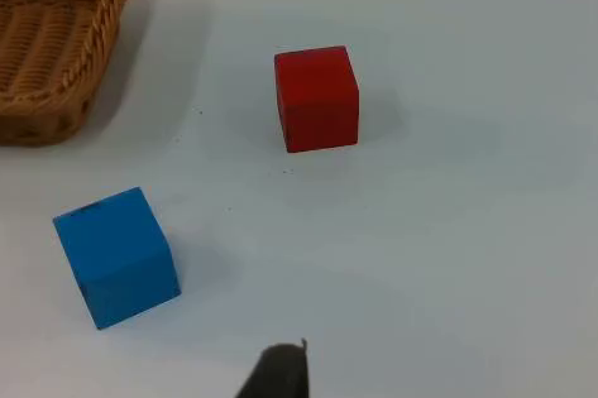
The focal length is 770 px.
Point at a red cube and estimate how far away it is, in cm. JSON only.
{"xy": [316, 86], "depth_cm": 49.3}
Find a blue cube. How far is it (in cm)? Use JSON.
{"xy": [111, 238], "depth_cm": 41.5}
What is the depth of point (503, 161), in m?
0.52
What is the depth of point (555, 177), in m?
0.51
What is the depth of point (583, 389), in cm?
41.5
